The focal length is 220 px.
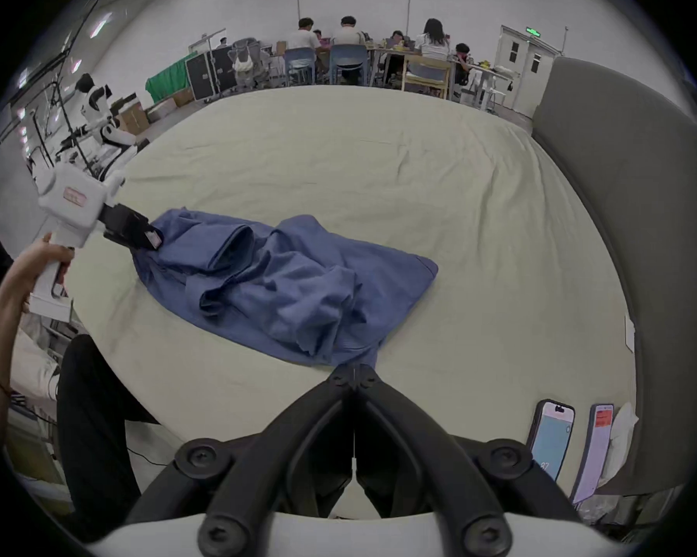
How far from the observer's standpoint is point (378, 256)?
10.91 inches

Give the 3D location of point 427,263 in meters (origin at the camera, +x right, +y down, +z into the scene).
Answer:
(0.104, -0.020, 0.278)

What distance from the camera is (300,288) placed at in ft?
0.768

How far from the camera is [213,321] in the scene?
0.237m

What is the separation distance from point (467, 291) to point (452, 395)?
13.3cm

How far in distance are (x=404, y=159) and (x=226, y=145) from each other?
0.508 m

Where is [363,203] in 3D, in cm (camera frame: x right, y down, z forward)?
(2.4, -12.2, 34.7)

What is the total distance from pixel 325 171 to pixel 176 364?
40.9cm

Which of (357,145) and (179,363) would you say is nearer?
(179,363)

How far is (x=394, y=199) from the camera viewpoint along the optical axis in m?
0.354

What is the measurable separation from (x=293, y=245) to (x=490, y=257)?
28.7 cm

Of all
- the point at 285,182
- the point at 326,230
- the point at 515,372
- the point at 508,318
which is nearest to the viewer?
the point at 515,372

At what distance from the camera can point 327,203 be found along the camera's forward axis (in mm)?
349

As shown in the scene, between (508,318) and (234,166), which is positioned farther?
(234,166)

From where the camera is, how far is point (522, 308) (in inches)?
9.69

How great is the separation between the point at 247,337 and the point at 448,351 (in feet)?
0.746

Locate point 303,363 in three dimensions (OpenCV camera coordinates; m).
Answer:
(-0.048, 0.089, 0.218)

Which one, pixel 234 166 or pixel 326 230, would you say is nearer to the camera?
pixel 326 230

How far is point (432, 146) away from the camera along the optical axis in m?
0.476

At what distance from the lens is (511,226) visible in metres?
0.328

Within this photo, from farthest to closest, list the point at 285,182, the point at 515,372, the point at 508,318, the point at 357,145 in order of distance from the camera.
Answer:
the point at 357,145 → the point at 285,182 → the point at 508,318 → the point at 515,372

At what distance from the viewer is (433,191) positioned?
36.9cm

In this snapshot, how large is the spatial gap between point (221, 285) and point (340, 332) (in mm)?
154
